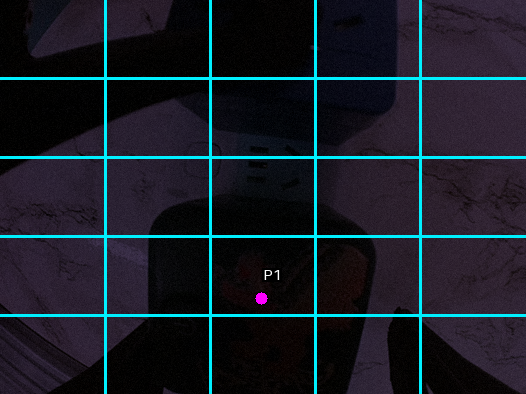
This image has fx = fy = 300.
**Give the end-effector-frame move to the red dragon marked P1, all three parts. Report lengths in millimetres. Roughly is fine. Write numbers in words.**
Three millimetres to the left, thirty-five millimetres up, fifteen millimetres back

